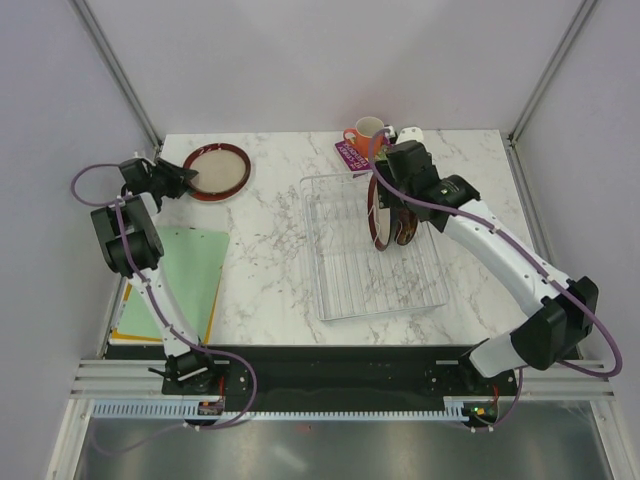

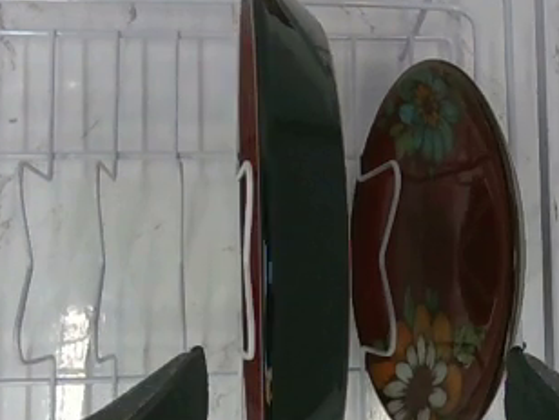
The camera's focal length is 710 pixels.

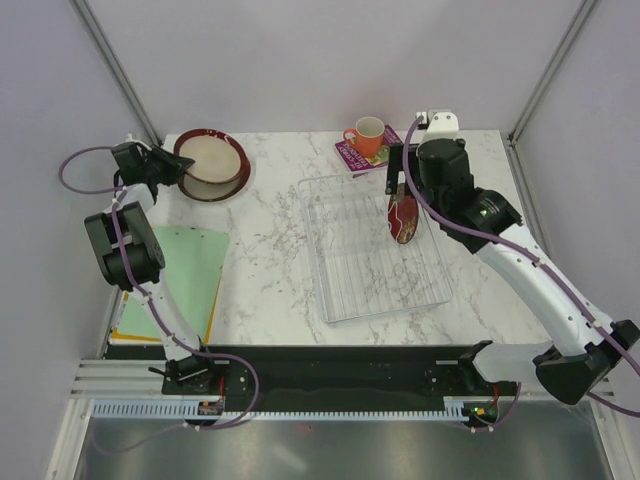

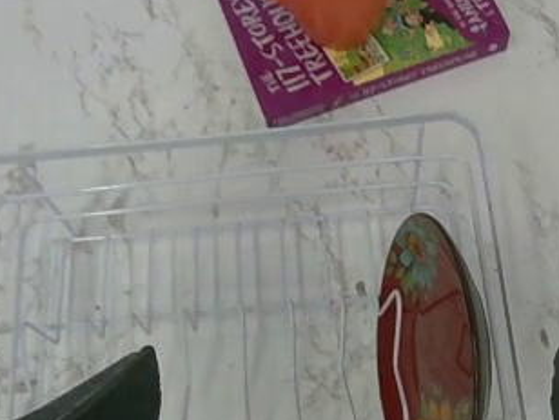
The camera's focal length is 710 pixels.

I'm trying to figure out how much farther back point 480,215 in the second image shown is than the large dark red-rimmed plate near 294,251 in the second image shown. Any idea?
5.9 cm
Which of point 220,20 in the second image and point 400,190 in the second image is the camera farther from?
point 220,20 in the second image
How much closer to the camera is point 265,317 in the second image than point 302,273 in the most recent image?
32.6 cm
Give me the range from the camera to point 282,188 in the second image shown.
18.0 cm
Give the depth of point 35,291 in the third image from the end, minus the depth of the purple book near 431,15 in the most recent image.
-16.5 cm
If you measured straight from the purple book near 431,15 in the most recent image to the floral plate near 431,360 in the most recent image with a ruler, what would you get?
28.5 cm
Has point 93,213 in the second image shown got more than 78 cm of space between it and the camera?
no
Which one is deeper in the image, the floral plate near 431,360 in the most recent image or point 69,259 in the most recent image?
point 69,259 in the most recent image
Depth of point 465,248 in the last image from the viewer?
49.4 cm
